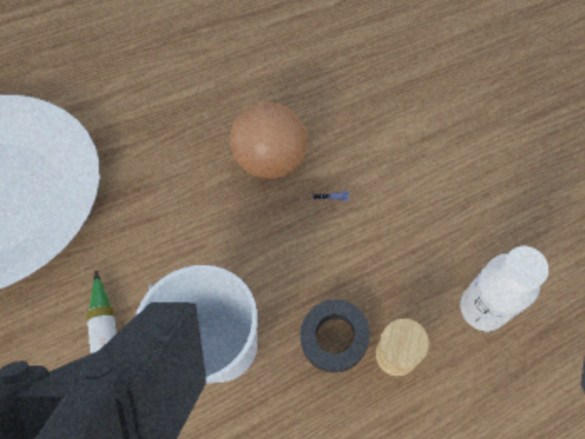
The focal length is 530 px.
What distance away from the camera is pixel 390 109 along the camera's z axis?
1.744 ft

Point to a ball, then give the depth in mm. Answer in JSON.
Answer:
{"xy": [268, 141], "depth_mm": 452}

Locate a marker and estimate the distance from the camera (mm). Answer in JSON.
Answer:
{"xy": [99, 316], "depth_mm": 449}

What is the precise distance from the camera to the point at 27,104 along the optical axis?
1.752 ft

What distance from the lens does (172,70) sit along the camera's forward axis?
1.856 feet

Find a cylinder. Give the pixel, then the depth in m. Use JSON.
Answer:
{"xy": [401, 348], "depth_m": 0.387}

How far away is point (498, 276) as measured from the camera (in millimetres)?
358

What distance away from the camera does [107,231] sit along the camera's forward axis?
0.50 m

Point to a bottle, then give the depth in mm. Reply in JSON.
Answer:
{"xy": [503, 287], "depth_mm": 356}

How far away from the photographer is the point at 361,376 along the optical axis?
0.43 meters

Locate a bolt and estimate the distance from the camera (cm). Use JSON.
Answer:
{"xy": [333, 196], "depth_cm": 48.9}

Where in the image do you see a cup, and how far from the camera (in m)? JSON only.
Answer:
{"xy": [216, 316], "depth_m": 0.454}
